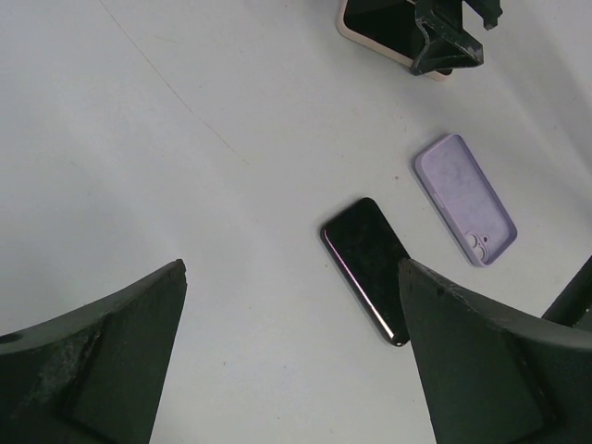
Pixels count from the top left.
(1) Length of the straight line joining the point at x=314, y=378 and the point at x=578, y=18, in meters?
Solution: Roughly 0.617m in a straight line.
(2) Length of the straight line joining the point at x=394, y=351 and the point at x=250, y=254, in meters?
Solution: Roughly 0.179m in a straight line.
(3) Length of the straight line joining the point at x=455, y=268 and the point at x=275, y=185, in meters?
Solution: Roughly 0.224m in a straight line.
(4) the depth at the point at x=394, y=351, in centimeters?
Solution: 37.0cm, roughly.
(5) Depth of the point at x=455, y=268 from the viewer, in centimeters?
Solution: Around 40.5cm.
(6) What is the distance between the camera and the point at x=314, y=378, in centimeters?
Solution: About 34.1cm from the camera.
